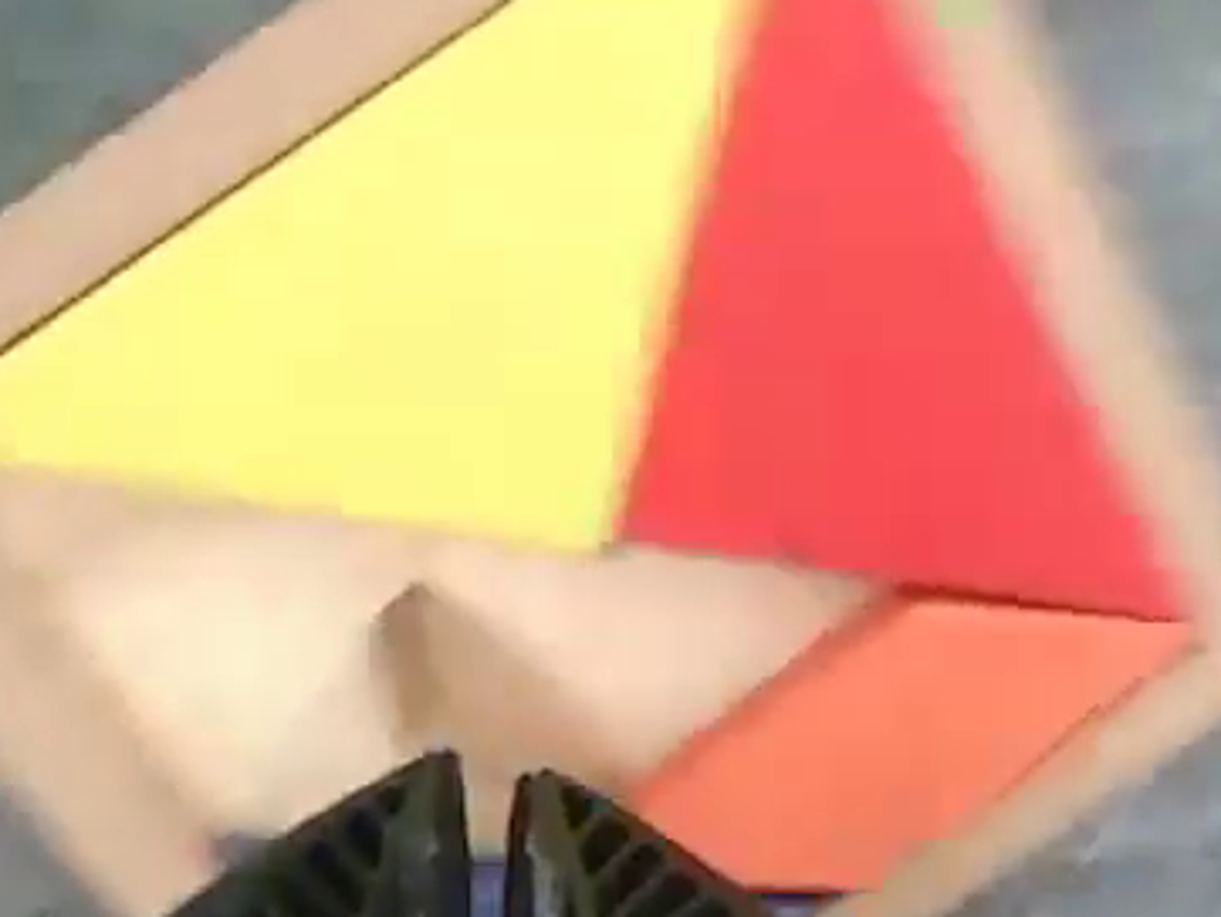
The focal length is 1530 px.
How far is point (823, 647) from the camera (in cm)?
18.1
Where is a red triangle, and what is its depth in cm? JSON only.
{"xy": [870, 414], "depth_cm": 16.9}
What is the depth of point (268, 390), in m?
0.15
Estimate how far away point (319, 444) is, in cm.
15.5
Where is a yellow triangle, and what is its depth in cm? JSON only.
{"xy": [404, 329], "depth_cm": 15.3}
